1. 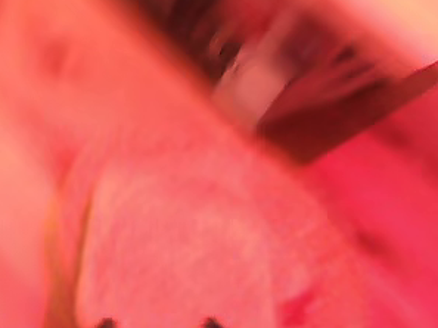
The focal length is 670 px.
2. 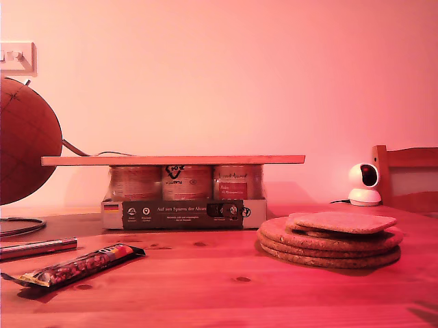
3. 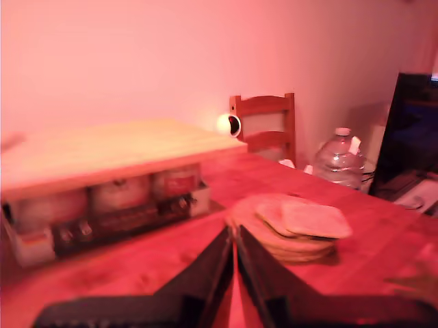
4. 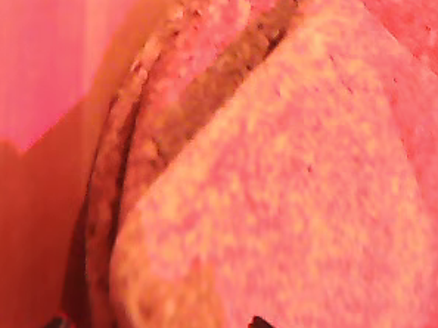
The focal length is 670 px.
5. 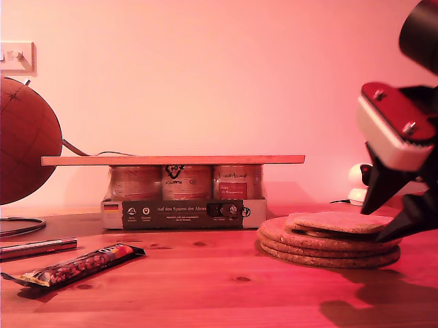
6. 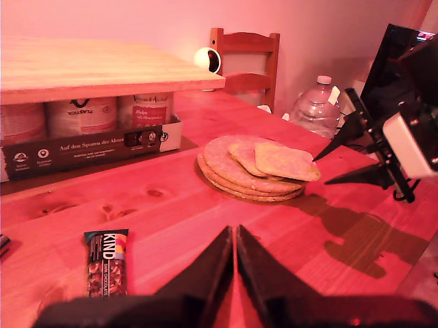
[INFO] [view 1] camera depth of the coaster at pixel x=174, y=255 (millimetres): 326
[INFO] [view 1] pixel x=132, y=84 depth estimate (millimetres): 477
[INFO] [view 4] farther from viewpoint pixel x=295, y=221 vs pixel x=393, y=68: pixel x=393, y=68
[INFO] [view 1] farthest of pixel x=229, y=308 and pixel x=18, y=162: pixel x=18, y=162
